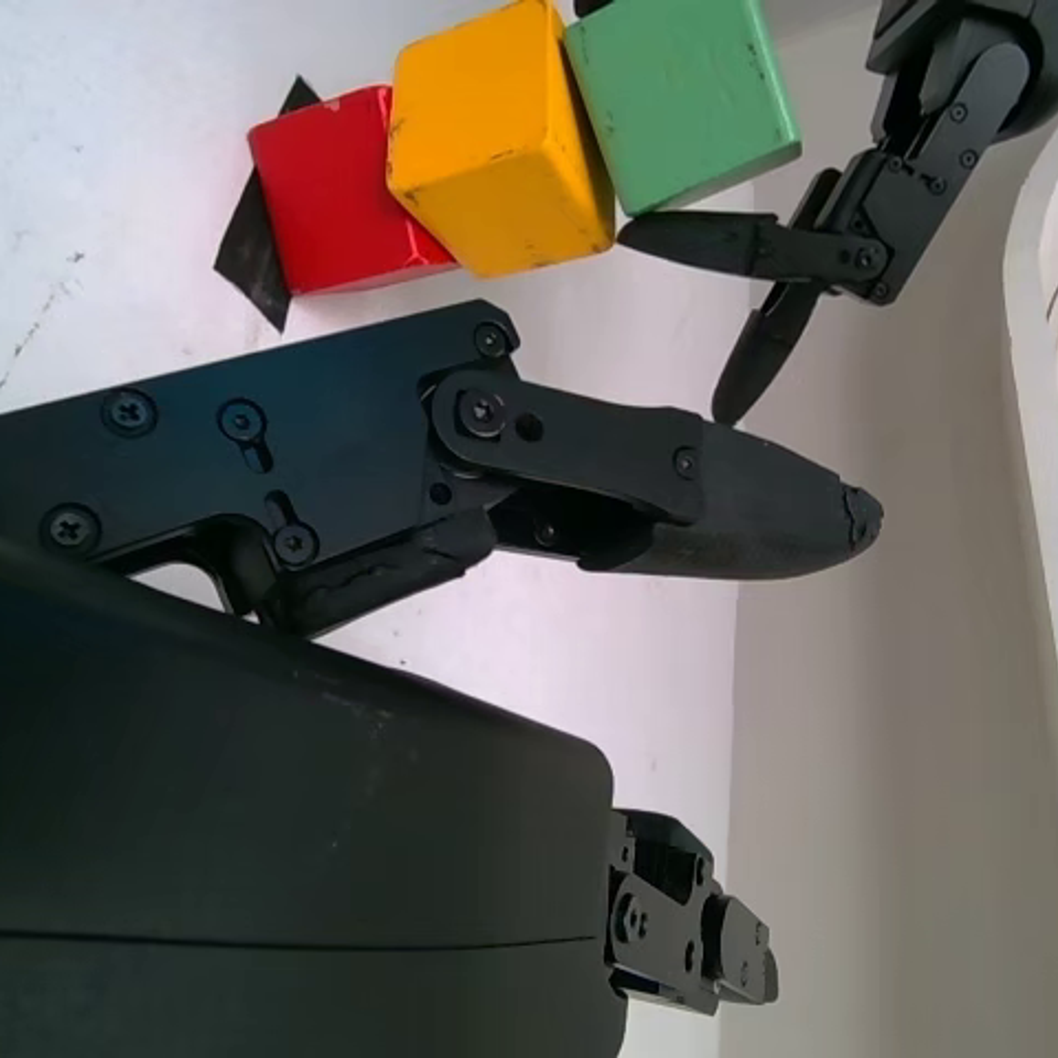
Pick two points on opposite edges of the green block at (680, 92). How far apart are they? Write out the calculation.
True span ≈ 5.0 cm
Edge pixels: (593, 122), (777, 60)
Span in pixels = √((777 − 593)² + (122 − 60)²) = 194 px
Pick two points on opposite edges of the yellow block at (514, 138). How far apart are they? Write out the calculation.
True span ≈ 5.7 cm
Edge pixels: (389, 177), (587, 117)
Span in pixels = √((587 − 389)² + (177 − 117)²) = 207 px
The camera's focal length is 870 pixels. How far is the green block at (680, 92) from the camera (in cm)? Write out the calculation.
Distance = focal length × true span / span in pixels = 870 × 5.0 / 194 = 22.4 cm
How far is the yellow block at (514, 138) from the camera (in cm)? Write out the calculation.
Distance = focal length × true span / span in pixels = 870 × 5.7 / 207 = 24.0 cm
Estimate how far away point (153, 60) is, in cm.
22.5
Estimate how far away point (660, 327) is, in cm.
65.0
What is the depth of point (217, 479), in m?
0.076
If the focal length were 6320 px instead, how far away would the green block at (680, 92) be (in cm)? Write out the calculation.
Distance = focal length × true span / span in pixels = 6320 × 5.0 / 194 = 162.9 cm
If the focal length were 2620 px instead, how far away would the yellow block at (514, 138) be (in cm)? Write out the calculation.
Distance = focal length × true span / span in pixels = 2620 × 5.7 / 207 = 72.1 cm
